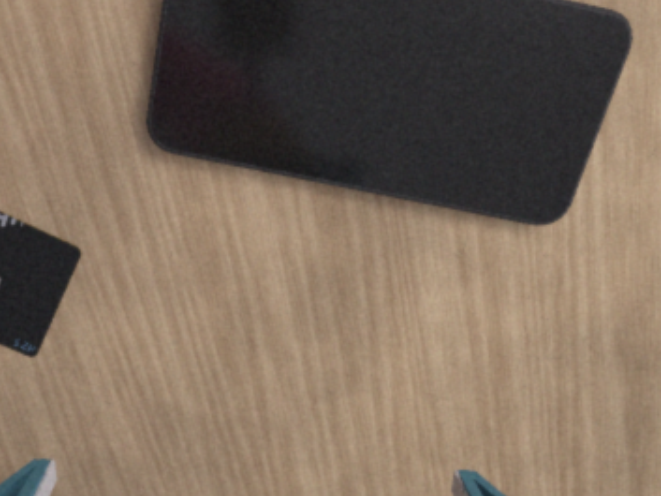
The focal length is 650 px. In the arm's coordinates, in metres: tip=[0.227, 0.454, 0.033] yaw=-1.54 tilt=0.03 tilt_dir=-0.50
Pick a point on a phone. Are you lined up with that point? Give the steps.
Phone: at (379, 73)
Going straight down, the gripper lands at: (254, 266)
Error right in the image ≈ 0.040 m
Error up in the image ≈ 0.075 m
Image right, in the arm's axes = (cos(yaw), sin(yaw)) = (cos(-1.54), sin(-1.54)) = (0.031, -1.000)
Image up, in the arm's axes = (-sin(yaw), cos(yaw)) = (1.000, 0.031)
Move = error right × image right + error up × image up = 0.040 × (0.031, -1.000) + 0.075 × (1.000, 0.031) = (0.076, -0.038) m
Goal = tip + move = (0.227, 0.454) + (0.076, -0.038) = (0.303, 0.416) m
Distance to move = √(0.076² + (-0.038)²) = 0.085 m
Lined up (within 0.02 m)? 0.085 ≥ 0.02, so no
